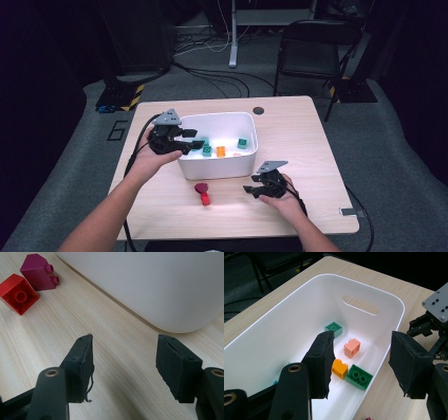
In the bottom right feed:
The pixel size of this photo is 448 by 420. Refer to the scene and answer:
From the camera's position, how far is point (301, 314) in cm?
30.7

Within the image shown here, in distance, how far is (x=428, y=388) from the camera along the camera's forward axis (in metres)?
0.070

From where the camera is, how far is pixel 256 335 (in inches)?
9.35

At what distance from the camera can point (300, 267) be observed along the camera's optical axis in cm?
176.7

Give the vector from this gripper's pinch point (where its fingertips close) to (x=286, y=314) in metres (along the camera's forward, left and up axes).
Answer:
(0.161, 0.106, 0.045)

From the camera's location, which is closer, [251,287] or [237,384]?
[237,384]

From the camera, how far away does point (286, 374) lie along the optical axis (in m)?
0.068

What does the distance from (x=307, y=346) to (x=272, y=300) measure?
0.231m

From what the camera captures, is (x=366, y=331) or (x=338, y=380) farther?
(x=366, y=331)

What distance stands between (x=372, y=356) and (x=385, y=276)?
0.350 m

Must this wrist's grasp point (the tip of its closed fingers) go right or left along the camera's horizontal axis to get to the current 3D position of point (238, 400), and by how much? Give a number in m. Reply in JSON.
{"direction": "left", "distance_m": 0.055}

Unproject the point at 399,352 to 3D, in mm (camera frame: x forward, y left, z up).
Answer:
(85, -37, -10)

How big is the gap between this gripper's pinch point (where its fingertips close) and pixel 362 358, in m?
0.239

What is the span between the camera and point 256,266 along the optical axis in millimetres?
1108

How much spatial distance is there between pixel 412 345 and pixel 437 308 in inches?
7.85

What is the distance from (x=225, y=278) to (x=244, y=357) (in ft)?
6.265

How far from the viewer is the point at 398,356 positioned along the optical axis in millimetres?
86

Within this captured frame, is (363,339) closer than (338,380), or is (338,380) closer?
(338,380)

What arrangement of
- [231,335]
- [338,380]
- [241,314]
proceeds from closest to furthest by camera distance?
[338,380], [231,335], [241,314]

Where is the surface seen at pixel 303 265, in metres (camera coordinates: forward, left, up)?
(1.656, 0.343, 0.752)

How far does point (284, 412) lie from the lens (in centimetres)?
5.0

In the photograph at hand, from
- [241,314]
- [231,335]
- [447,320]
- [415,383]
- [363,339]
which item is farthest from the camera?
[241,314]

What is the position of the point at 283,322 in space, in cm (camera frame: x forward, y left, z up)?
(27.5, 9.1, 2.4)

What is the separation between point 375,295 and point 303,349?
0.645ft

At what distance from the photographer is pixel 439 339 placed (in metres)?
0.263

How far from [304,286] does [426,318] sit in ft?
0.805

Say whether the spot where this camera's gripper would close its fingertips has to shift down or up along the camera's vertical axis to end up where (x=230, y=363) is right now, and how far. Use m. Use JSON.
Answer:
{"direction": "down", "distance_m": 0.028}
